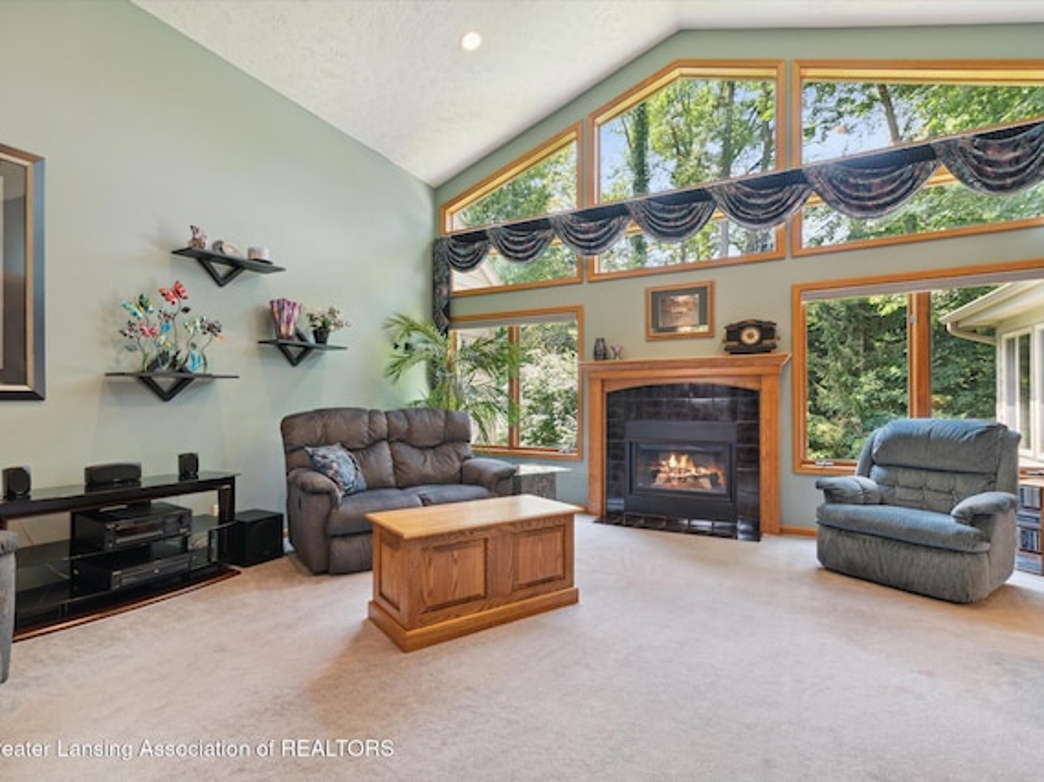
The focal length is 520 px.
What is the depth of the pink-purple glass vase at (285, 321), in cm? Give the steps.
Opposite edges: (284, 297), (284, 339)
True size ≈ 34.2 cm
Size in the image = 339 − 297 = 42 px
Depth = focal length × true size ÷ size in the image = 520 × 34.2 ÷ 42 = 423.4 cm
